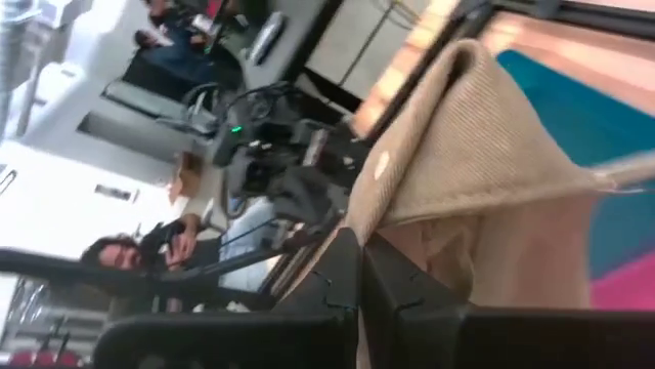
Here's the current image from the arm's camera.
Query: Could you tell me how far apart the point at column 363, row 286 and the point at column 20, row 31 really are?
A: 5.2 m
B: 3.0 m
Result: A: 5.2 m
Query: From this vantage point, how far off is the point at column 340, row 111?
A: 2.6 m
B: 0.8 m
C: 1.4 m
Result: B: 0.8 m
Query: Give me the depth of the fabric at column 481, row 154.
A: 0.4 m
B: 0.2 m
C: 0.3 m
D: 0.1 m
Result: D: 0.1 m
Query: Going by depth from the camera, is the point at column 363, row 286 the nearer one relative to the point at column 39, row 103?
A: No
B: Yes
Result: B: Yes
